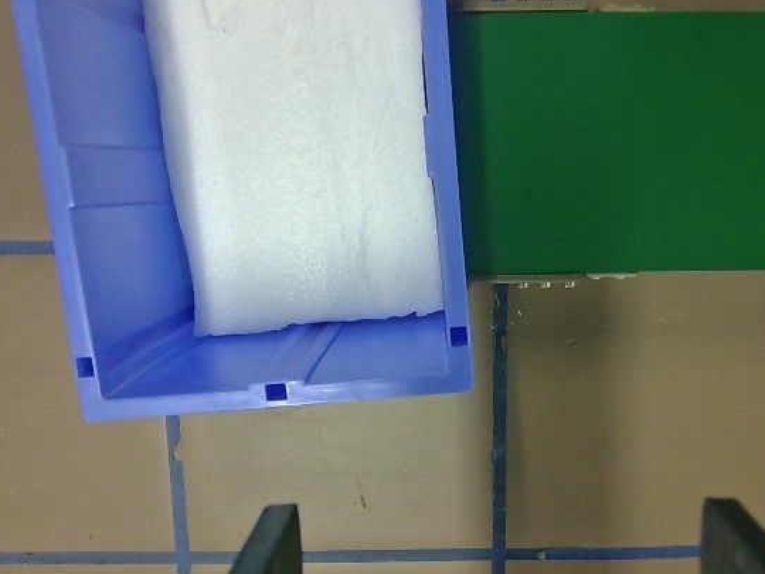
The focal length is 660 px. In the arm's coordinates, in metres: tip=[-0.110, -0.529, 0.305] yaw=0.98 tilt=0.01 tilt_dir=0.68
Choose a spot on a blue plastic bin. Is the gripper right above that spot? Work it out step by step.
Blue plastic bin: pixel (139, 363)
Spot straight below the gripper: (467, 356)
Gap right in the picture: about -0.181 m
Gap up in the picture: about -0.010 m
Picture right, in the arm's axes = (cos(yaw), sin(yaw)) = (cos(0.98), sin(0.98)) = (0.557, 0.830)
Picture up, in the arm's axes = (-sin(yaw), cos(yaw)) = (-0.830, 0.557)
Move = gap right * picture right + gap up * picture up = -0.181 * (0.557, 0.830) + (-0.010) * (-0.830, 0.557) = (-0.093, -0.156) m
Goal = tip + move = (-0.110, -0.529) + (-0.093, -0.156) = (-0.203, -0.685) m
Distance to move = sqrt((-0.093)^2 + (-0.156)^2) = 0.182 m
Lined up (within 0.02 m)? 0.182 >= 0.02, so no
